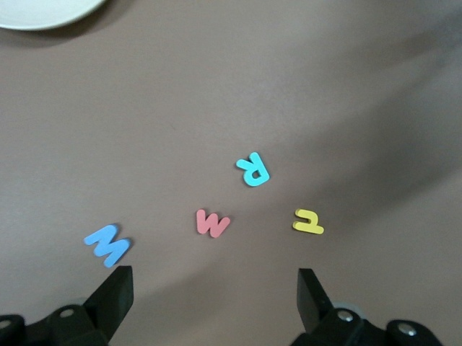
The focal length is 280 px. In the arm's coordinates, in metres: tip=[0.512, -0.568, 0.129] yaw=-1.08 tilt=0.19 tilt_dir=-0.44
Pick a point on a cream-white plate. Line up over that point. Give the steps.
Cream-white plate: pixel (19, 14)
Going straight down, the gripper lands at: (204, 237)
Offset right in the picture ≈ -0.173 m
Offset up in the picture ≈ 0.224 m
Picture right, in the arm's axes = (cos(yaw), sin(yaw)) = (cos(-1.08), sin(-1.08)) = (0.471, -0.882)
Picture up, in the arm's axes = (-sin(yaw), cos(yaw)) = (0.882, 0.471)
Move = offset right · picture right + offset up · picture up = -0.173 · (0.471, -0.882) + 0.224 · (0.882, 0.471) = (0.116, 0.258) m
Target = tip + move = (0.512, -0.568) + (0.116, 0.258) = (0.628, -0.310) m
Length of the move = √(0.116² + 0.258²) = 0.283 m
Already lined up (within 0.02 m)? 0.283 ≥ 0.02, so no
